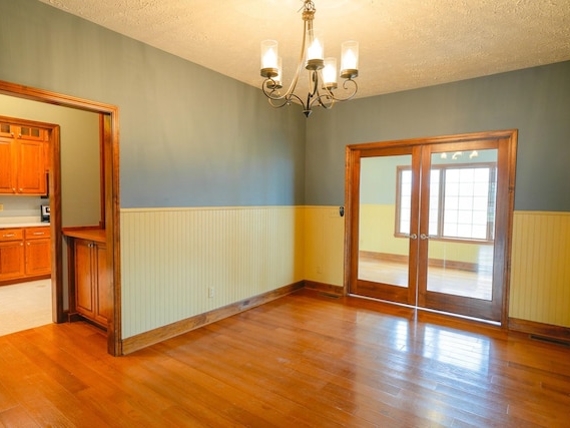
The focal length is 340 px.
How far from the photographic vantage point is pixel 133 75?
2949 mm

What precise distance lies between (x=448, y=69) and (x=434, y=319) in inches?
109

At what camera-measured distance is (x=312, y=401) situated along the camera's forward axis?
91.6 inches

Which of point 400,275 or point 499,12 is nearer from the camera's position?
point 499,12

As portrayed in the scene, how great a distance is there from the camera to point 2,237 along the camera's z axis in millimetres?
4970

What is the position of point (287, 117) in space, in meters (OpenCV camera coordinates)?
(0.02, -1.35, 4.78)

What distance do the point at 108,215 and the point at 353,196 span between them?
3.17m

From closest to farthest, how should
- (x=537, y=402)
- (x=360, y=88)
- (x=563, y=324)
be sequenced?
1. (x=537, y=402)
2. (x=563, y=324)
3. (x=360, y=88)

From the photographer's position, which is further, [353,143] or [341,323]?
[353,143]

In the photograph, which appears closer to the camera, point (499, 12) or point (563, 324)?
point (499, 12)

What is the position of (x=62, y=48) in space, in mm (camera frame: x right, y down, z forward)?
(-1672, -1241, 2502)

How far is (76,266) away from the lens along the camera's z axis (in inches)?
145

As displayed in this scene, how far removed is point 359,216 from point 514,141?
197cm

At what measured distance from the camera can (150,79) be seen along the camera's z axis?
3.08m

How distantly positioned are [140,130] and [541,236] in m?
4.09

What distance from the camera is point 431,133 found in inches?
164

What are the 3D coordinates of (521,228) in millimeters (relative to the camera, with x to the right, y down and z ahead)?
(2501, 149, 3669)

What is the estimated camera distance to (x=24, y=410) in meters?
2.13

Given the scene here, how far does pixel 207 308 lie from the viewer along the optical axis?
146 inches

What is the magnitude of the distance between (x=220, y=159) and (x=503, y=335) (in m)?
3.51

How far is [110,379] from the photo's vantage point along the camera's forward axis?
254 cm

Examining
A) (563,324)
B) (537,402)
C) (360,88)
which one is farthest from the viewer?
(360,88)

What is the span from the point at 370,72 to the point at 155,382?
3.57 metres
